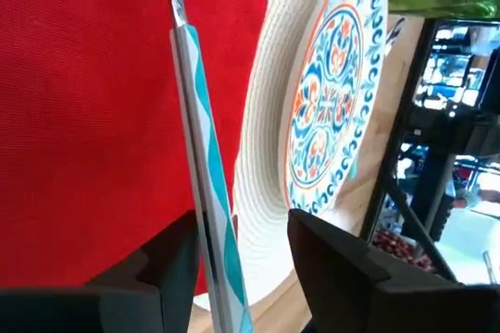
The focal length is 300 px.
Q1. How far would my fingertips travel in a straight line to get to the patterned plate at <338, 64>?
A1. 202 millimeters

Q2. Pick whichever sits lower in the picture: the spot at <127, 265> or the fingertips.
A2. the spot at <127, 265>

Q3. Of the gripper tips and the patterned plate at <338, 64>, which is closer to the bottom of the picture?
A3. the gripper tips

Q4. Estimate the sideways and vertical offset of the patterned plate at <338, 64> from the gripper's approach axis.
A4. right 91 millimeters, then up 53 millimeters

